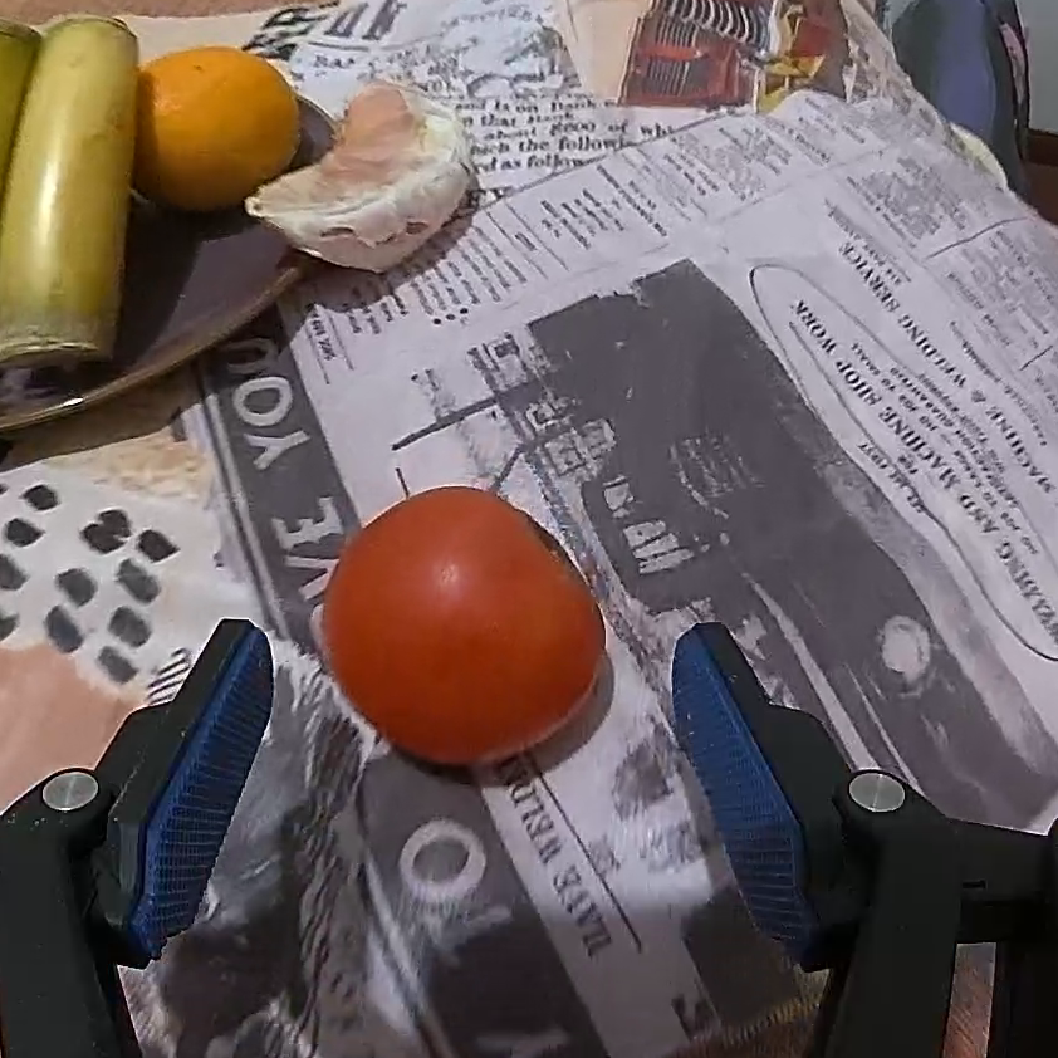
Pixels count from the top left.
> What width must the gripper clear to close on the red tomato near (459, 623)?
0.045 metres
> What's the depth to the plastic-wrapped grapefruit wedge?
0.210 metres
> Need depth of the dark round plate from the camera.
0.221 metres
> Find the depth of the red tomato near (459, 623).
0.120 metres
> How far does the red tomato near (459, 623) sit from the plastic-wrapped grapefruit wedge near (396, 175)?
0.139 metres
